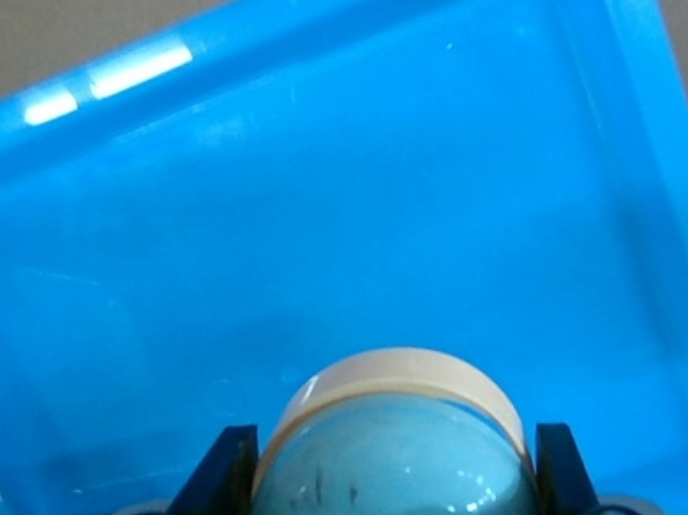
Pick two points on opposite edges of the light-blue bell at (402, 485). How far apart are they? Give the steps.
Actual size ≈ 5.5 cm
Edges: (253, 485), (537, 485)
Apparent size = 537 - 253 = 284 px
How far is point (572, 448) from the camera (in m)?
0.14
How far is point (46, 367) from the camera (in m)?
0.28
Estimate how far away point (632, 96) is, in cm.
21.0
